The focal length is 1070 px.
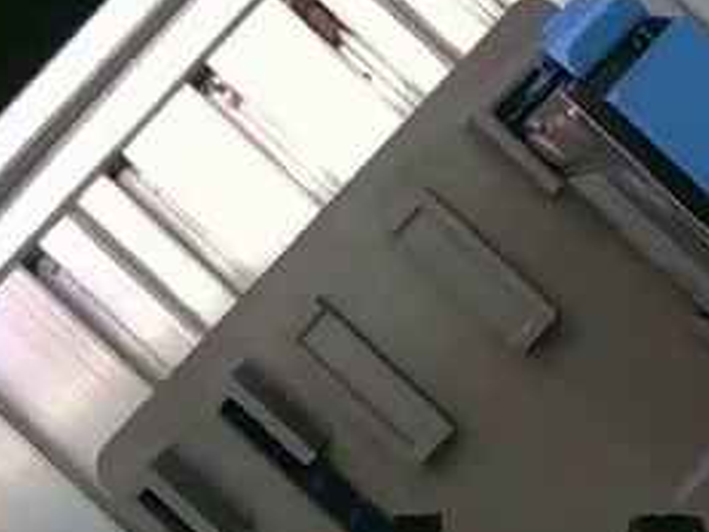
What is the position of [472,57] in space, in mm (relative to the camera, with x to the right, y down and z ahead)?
(37, -66, 331)

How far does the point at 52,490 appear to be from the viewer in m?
0.362

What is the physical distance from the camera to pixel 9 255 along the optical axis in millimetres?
358

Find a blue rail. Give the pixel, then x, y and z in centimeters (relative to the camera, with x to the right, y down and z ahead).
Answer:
(680,89), at (5.7, -3.0, 17.8)

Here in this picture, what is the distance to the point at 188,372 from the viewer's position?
347mm

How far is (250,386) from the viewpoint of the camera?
1.067 ft

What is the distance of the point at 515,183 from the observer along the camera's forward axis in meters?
0.329

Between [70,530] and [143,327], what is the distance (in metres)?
0.069

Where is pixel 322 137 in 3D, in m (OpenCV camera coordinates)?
(-0.010, -0.042, 0.346)

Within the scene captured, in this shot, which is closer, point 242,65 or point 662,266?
point 662,266

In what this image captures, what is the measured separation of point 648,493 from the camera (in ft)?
1.093

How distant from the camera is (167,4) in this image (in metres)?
0.350

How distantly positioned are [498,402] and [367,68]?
4.54 inches

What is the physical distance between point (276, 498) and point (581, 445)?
0.097 metres

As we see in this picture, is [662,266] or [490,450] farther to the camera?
[490,450]

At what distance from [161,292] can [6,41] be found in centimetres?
94.6

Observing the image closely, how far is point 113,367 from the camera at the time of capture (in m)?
0.357

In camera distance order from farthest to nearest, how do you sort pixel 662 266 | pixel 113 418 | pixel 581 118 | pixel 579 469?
pixel 113 418, pixel 579 469, pixel 662 266, pixel 581 118
